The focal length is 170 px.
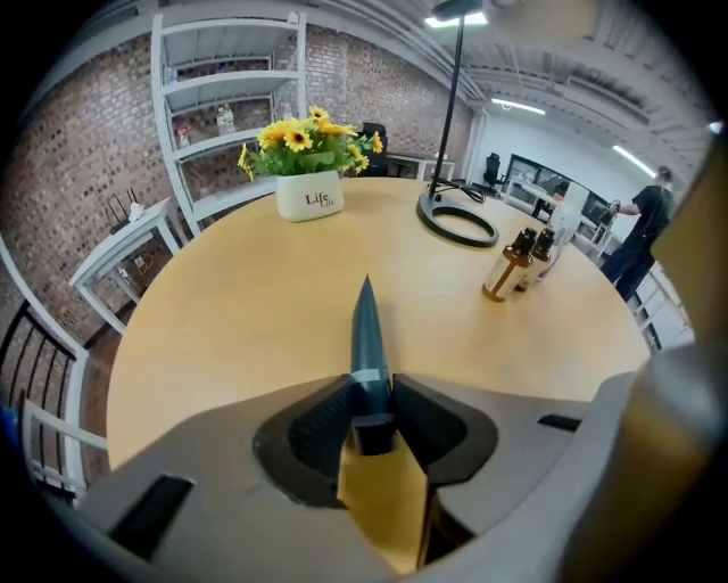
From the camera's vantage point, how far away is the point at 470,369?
11.3 centimetres

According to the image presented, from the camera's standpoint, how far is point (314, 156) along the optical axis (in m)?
0.206

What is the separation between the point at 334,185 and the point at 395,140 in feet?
9.889

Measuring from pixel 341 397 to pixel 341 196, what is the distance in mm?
324

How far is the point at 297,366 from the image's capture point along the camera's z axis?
11.4 centimetres

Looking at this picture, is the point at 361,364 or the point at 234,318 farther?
the point at 234,318

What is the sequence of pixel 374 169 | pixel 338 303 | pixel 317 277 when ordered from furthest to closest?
pixel 374 169 > pixel 317 277 > pixel 338 303

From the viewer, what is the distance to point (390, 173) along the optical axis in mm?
2175

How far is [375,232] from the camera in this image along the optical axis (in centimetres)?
25.5

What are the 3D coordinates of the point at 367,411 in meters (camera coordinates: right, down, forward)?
(0.000, 0.076, 0.091)

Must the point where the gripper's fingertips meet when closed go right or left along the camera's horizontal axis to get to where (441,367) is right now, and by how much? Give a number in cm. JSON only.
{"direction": "right", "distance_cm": 4.7}

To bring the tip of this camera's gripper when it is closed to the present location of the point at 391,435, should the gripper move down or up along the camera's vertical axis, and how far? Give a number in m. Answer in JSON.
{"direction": "down", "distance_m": 0.037}

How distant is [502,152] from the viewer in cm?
316.0

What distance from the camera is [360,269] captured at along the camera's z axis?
0.192 meters

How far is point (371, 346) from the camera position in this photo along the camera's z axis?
107 mm

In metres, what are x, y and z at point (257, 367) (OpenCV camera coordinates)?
(-0.083, 0.061, 0.110)

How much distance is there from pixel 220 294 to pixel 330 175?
24.2 cm

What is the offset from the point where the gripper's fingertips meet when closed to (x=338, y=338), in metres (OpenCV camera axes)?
(-0.031, -0.012, 0.022)

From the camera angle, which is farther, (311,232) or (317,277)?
(311,232)

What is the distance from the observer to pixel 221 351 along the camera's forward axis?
114 mm

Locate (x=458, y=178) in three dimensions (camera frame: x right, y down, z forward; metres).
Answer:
(2.702, -3.221, 4.252)

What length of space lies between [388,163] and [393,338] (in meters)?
2.695

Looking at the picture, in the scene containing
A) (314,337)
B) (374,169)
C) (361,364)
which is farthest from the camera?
(374,169)

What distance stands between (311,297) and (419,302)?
0.104 metres

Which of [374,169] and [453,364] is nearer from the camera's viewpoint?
[453,364]

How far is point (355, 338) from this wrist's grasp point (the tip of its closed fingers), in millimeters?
25

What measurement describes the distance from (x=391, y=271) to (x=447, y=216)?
224mm
